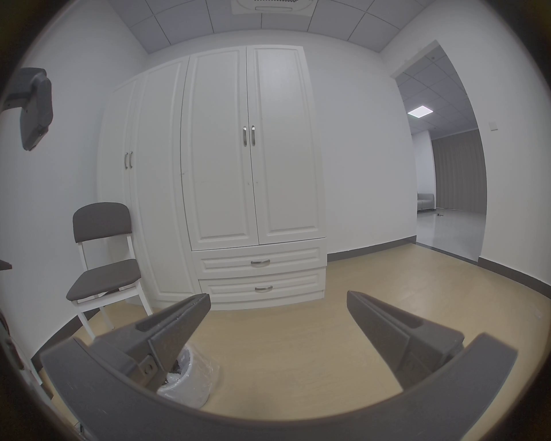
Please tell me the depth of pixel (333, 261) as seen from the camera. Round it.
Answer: About 5 feet
